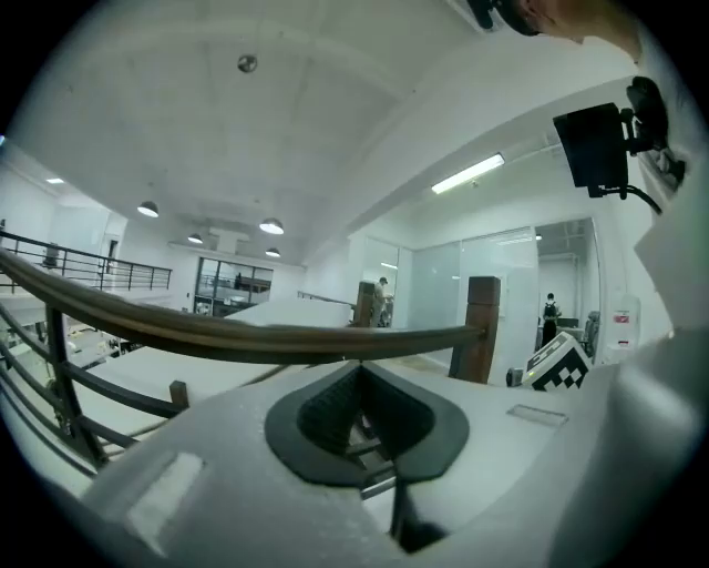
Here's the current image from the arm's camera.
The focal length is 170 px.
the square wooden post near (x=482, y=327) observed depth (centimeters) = 72.7
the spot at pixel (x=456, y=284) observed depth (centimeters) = 271.7
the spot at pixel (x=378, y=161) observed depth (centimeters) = 188.6
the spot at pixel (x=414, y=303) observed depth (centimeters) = 356.2
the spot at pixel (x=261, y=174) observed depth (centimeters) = 314.1
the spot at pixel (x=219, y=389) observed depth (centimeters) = 125.5
